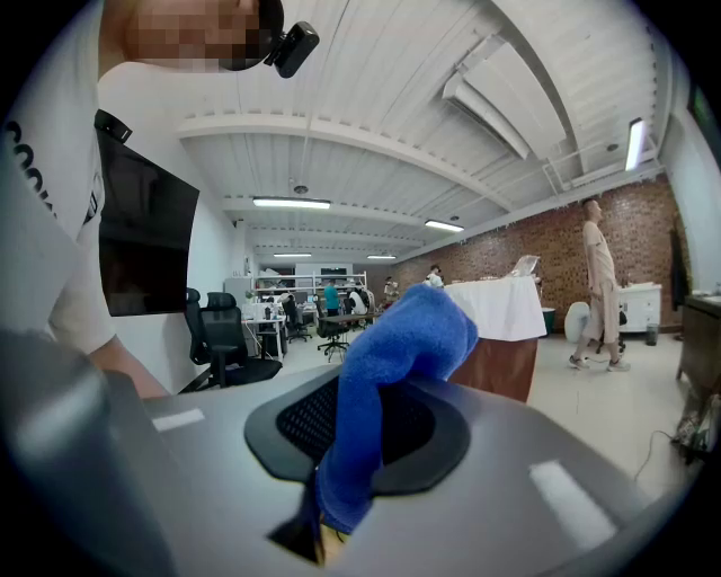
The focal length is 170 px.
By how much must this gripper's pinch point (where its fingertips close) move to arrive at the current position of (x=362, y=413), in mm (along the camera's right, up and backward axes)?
(7, -13, 32)

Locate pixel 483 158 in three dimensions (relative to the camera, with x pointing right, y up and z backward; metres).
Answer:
(1.788, 1.847, -1.844)

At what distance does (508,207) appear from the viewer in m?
2.804

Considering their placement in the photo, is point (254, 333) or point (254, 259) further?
point (254, 259)

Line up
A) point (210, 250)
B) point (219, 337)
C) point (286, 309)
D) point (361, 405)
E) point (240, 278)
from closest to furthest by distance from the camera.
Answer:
point (361, 405) → point (219, 337) → point (210, 250) → point (240, 278) → point (286, 309)

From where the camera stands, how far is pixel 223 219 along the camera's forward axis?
2.579 m

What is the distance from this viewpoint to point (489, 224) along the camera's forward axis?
351.0 cm

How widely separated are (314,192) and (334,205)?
1.755ft

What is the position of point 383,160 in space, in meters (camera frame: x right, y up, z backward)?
(0.299, 1.740, -2.090)

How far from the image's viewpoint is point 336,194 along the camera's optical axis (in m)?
2.864

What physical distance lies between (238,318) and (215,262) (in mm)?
1606

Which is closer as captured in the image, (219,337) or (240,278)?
(219,337)

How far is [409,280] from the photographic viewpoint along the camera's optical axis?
17.823ft

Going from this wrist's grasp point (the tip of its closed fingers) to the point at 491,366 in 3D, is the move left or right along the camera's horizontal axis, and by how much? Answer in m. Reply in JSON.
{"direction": "right", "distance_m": 0.556}

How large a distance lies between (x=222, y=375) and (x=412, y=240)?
5228 mm

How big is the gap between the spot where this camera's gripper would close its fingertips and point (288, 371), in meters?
2.683

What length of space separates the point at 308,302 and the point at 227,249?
2326mm

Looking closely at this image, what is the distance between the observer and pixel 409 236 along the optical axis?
16.244ft

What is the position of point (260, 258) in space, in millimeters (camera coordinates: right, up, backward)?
(-2722, 669, -4137)

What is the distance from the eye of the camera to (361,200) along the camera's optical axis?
3.124m

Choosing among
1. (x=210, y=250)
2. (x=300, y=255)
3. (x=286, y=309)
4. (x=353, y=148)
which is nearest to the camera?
(x=353, y=148)

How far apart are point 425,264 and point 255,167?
495.2 centimetres

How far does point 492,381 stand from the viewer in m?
0.566

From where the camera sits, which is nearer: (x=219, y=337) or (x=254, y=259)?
(x=219, y=337)

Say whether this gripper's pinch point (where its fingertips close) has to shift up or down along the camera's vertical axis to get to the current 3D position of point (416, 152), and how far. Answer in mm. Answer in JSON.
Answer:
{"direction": "up", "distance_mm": 1759}

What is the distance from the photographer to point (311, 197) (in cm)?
289.9

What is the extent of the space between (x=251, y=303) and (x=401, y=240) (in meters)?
4.172
